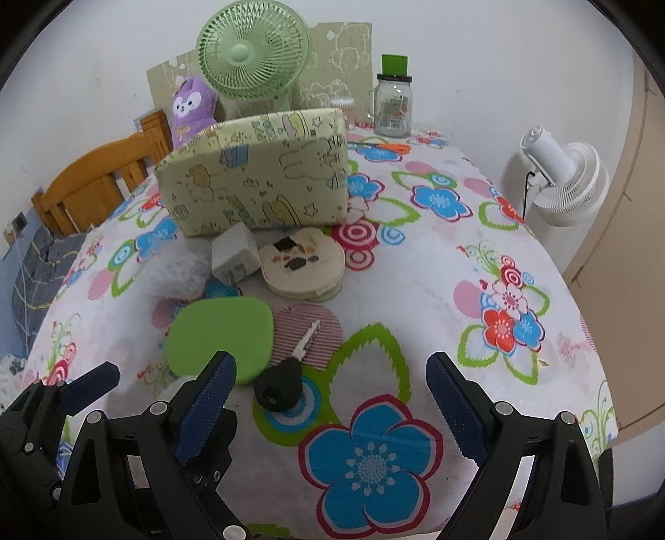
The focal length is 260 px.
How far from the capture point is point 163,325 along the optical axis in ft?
0.651

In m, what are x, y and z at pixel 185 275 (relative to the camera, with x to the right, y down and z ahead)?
(-0.137, -0.009, 0.215)

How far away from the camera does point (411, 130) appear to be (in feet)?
1.697

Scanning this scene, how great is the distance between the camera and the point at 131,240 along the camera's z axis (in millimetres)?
294

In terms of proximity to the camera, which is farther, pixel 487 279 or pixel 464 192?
pixel 464 192

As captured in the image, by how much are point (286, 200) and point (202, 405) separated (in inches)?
7.96

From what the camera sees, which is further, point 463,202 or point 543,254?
point 463,202

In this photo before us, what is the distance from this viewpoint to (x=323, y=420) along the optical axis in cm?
14.6

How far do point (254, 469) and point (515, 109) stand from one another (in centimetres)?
93.3

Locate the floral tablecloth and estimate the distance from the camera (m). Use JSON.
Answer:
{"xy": [436, 291], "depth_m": 0.206}

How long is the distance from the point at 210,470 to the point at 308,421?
0.079 m

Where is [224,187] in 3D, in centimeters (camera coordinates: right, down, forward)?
(-10.4, -9.5, 22.3)

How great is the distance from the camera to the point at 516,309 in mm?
186

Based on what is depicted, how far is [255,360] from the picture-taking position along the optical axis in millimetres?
169

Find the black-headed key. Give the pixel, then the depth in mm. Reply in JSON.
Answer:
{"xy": [279, 385], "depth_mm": 155}

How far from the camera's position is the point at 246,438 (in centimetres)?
13.8

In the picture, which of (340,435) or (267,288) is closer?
(340,435)

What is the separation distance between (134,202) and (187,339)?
1.362 ft

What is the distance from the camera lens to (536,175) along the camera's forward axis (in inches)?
18.83
